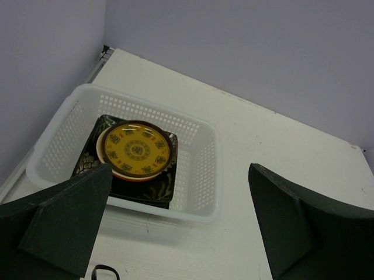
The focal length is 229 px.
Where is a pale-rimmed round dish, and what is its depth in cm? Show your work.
Position in the image: (103, 153)
Edges: (97, 151), (172, 151)
Apparent size = 172 - 97 = 75 px
Actual size ≈ 15.3 cm
Distance = focal length * actual size / apparent size = 229 * 15.3 / 75 = 46.7 cm
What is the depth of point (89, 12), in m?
0.579
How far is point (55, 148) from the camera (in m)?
0.411
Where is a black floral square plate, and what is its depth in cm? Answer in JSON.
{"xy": [155, 189], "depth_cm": 46.1}
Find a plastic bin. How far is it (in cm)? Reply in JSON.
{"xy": [201, 169], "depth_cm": 54.0}
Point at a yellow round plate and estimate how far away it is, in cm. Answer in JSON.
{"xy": [138, 151], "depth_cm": 47.8}
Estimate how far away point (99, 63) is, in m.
0.722
